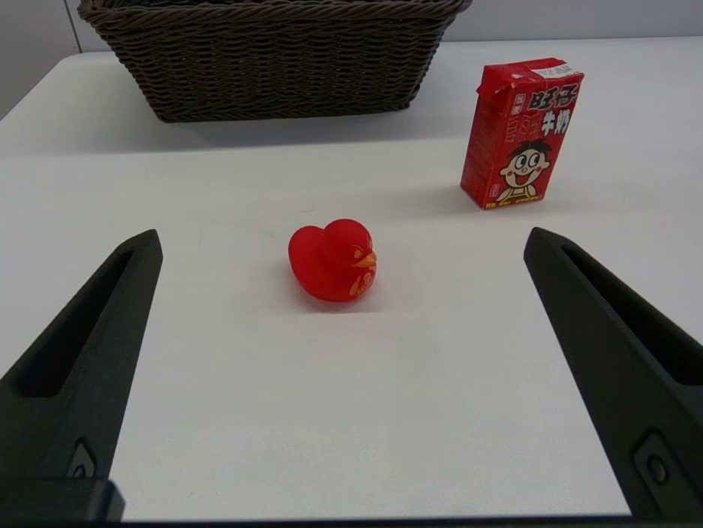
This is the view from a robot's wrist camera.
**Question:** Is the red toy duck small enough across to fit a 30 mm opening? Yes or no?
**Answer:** no

